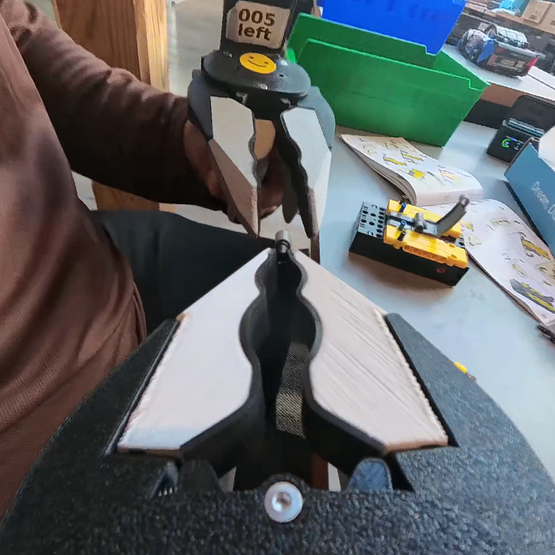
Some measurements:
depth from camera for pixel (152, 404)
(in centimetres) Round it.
7 cm.
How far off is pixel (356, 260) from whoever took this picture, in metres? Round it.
0.31 m.
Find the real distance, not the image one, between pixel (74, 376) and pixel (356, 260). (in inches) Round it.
9 in.
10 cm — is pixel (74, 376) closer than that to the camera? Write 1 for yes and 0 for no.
0
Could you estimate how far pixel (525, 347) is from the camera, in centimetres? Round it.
27 cm.
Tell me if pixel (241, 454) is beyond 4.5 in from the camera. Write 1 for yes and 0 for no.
0
